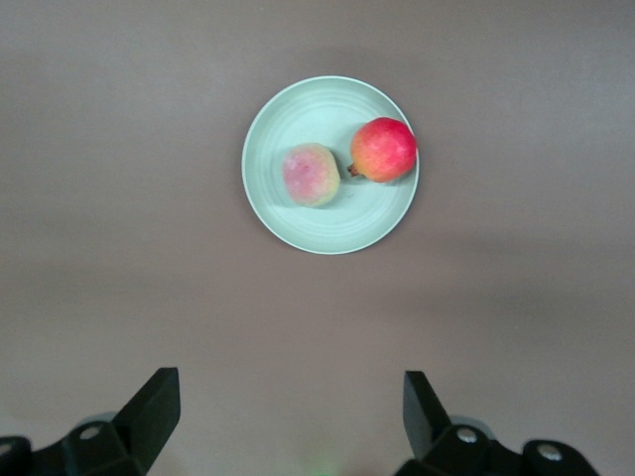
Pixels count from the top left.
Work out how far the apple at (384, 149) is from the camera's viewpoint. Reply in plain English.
The camera is 17 inches from the apple at (384, 149).
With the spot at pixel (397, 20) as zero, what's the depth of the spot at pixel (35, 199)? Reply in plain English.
3 inches more distance.
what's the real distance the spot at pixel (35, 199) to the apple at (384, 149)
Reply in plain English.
About 20 inches apart.
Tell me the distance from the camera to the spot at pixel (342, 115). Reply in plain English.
Roughly 19 inches.
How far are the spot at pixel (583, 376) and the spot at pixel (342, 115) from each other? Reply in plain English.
It's about 20 inches.
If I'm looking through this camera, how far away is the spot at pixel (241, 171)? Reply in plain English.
Around 21 inches.
